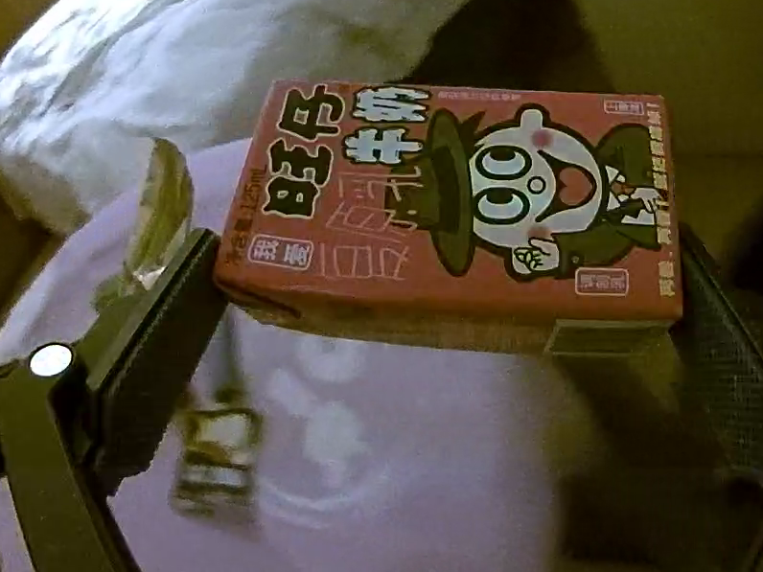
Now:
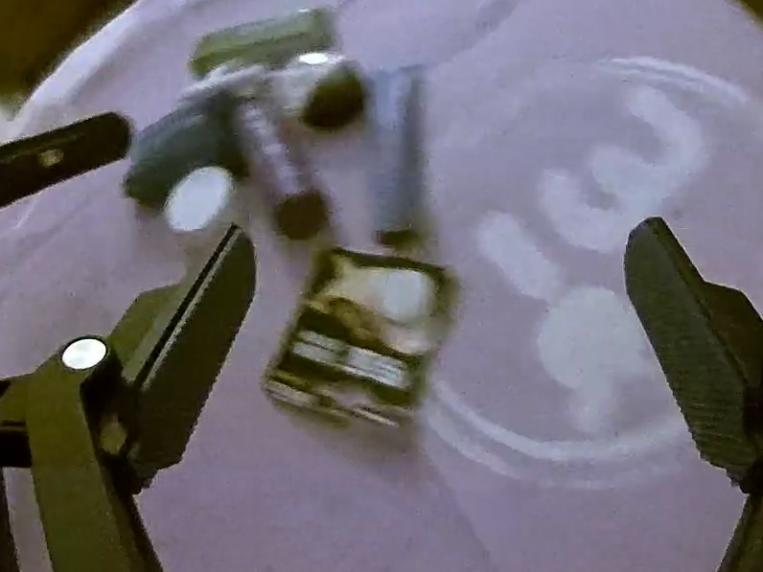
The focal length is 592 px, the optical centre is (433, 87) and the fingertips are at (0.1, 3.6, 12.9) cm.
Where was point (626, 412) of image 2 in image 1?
[354, 473]
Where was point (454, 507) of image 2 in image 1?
[279, 549]
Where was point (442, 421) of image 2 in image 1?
[266, 500]
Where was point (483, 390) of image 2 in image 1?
[283, 477]
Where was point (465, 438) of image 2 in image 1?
[279, 507]
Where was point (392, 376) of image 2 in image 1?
[236, 480]
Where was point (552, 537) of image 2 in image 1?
[329, 555]
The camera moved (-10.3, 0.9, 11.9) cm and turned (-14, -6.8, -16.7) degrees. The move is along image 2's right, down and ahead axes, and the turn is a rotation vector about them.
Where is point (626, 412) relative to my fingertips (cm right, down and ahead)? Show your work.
In image 1: (354, 473)
Lens distortion: too large to triangulate
Estimated depth ≈ 14.7 cm
Right of the camera ≈ 5.6 cm
Down from the camera ≈ 9.5 cm
From the fingertips = (right, down, depth) - fingertips = (5.6, 9.5, 14.7) - (0.1, 3.6, 12.9) = (5.5, 5.9, 1.8) cm
Would closing now pinch that exact spot? no
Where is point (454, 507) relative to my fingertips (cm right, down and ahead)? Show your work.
In image 1: (279, 549)
Lens distortion: too large to triangulate
Estimated depth ≈ 14.6 cm
Right of the camera ≈ 0.6 cm
Down from the camera ≈ 12.7 cm
From the fingertips = (right, down, depth) - fingertips = (0.6, 12.7, 14.6) - (0.1, 3.6, 12.9) = (0.5, 9.1, 1.7) cm
Would closing now pinch that exact spot? no
